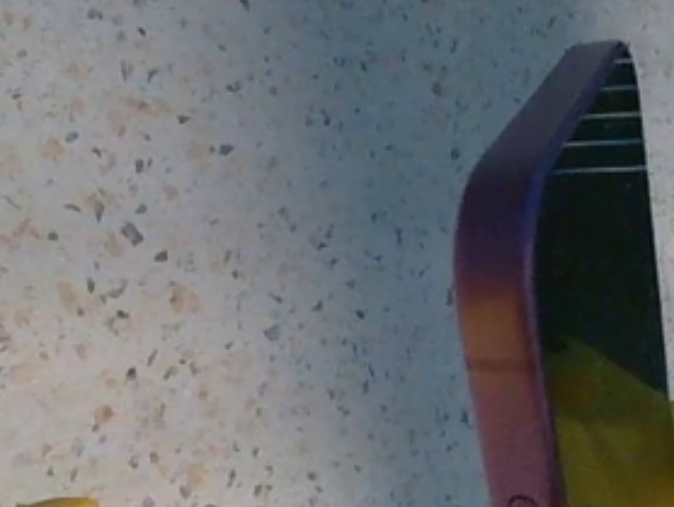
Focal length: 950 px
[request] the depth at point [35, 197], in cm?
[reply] About 15.7 cm
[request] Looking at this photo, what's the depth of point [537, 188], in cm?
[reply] About 9.3 cm
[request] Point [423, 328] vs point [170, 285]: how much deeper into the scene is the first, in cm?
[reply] About 5.6 cm
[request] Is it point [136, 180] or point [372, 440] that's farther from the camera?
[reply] Point [372, 440]
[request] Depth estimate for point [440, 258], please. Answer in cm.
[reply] About 24.0 cm
